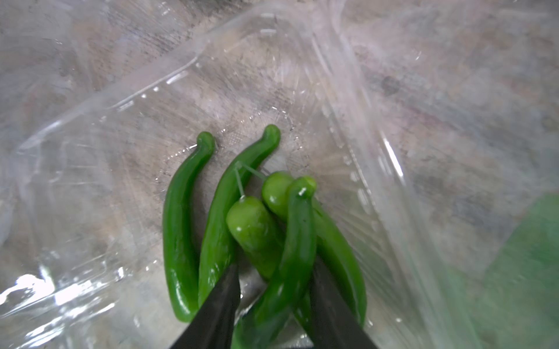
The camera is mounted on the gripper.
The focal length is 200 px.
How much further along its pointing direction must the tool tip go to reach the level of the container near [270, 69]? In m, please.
Roughly 0.075 meters.
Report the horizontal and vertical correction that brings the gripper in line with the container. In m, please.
Left 0.002 meters and up 0.084 meters.
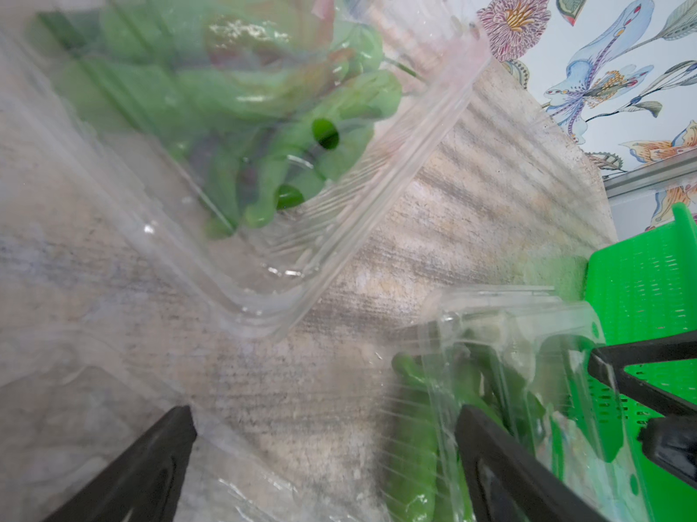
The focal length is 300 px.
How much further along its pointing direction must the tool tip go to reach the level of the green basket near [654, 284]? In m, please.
Roughly 0.183 meters.
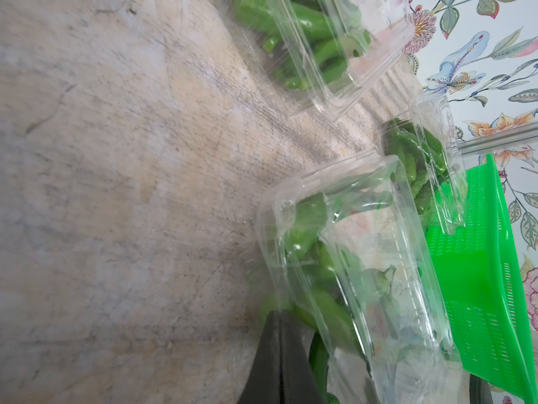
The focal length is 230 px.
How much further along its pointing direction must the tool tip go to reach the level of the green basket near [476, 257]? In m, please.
Roughly 0.159 meters.
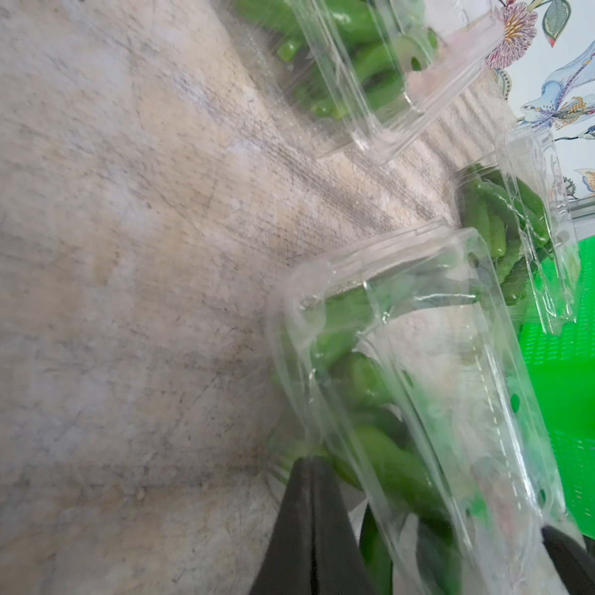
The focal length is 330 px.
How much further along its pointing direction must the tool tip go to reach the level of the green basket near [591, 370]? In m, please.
Roughly 0.163 meters.
